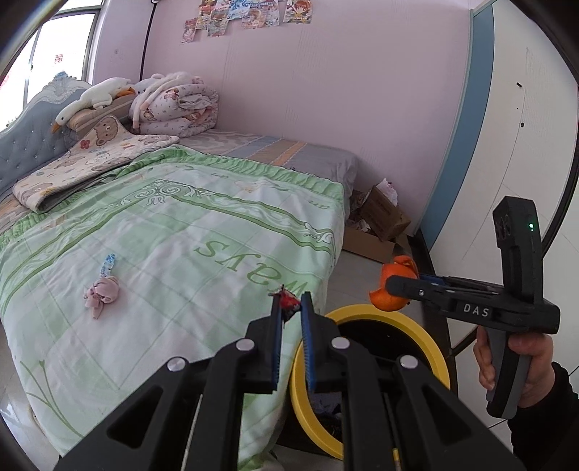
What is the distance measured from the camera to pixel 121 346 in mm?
213

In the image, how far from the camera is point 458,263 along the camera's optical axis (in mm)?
888

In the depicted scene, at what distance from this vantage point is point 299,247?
1.593 ft

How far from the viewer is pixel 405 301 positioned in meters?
0.193

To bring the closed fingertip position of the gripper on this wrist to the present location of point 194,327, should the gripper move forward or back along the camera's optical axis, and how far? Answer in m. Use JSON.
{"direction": "forward", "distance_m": 0.144}

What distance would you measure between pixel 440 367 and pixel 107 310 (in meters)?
0.560

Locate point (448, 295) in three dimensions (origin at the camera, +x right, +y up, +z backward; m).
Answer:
(0.117, -0.036, -0.132)

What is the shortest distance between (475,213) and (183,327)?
3.954 feet

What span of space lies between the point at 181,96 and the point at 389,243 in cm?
171.4

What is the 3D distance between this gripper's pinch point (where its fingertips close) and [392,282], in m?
0.115

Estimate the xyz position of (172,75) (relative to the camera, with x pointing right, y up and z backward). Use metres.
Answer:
(-0.882, 1.285, -1.117)

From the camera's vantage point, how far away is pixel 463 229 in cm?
89.9

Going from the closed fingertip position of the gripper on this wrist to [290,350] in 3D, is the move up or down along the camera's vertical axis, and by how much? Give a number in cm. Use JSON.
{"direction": "down", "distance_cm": 10.7}

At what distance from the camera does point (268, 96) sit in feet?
4.640

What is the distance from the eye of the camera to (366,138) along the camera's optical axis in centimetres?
137.7

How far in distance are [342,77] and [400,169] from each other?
2.557ft

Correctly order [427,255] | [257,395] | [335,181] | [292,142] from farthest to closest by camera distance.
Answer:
[292,142]
[427,255]
[335,181]
[257,395]

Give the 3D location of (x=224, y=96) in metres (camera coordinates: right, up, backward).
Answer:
(-0.552, 1.260, -1.496)

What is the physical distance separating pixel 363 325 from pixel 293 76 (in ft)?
5.428

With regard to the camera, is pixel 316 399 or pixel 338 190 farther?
pixel 338 190

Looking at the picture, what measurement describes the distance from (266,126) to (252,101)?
0.254 meters

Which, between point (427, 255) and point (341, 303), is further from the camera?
point (427, 255)

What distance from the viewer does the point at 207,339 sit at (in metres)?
0.267

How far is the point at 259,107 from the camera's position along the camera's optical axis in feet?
4.871

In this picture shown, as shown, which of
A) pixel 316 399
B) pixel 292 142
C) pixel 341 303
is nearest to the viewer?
pixel 316 399

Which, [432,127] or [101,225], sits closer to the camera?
[101,225]

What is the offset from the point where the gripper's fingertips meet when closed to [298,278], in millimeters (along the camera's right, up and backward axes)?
(15, -23, -282)
